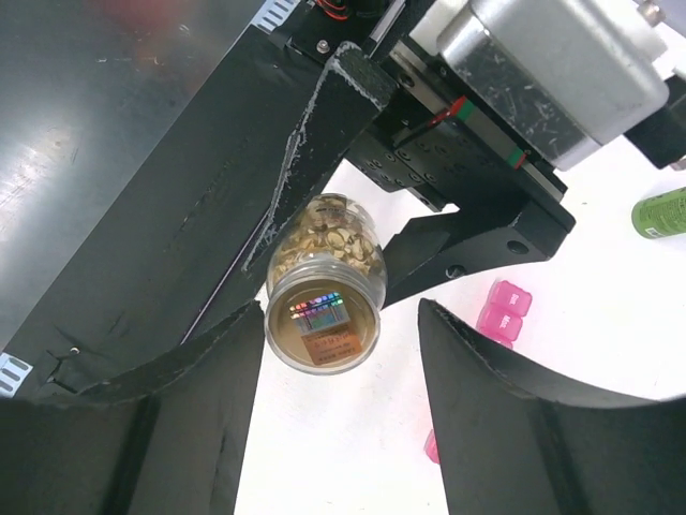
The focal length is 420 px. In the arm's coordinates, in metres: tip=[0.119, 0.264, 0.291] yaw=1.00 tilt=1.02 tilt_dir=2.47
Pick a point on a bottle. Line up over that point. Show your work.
Bottle: pixel (327, 267)
Where the gripper would land: (340, 312)
Gap right in the picture ~ -0.006 m
Gap up in the picture ~ 0.015 m
Picture right, in the arm's axes = (cos(yaw), sin(yaw)) = (cos(1.00), sin(1.00)) = (0.540, 0.841)
Picture up, in the arm's axes = (-sin(yaw), cos(yaw)) = (-0.841, 0.540)
Move = gap right * picture right + gap up * picture up = -0.006 * (0.540, 0.841) + 0.015 * (-0.841, 0.540) = (-0.016, 0.003) m
Goal = tip + move = (0.119, 0.264) + (-0.016, 0.003) = (0.103, 0.267) m
Length of the move = sqrt((-0.016)**2 + 0.003**2) = 0.016 m
Already lined up (within 0.02 m)? 0.016 < 0.02, so yes
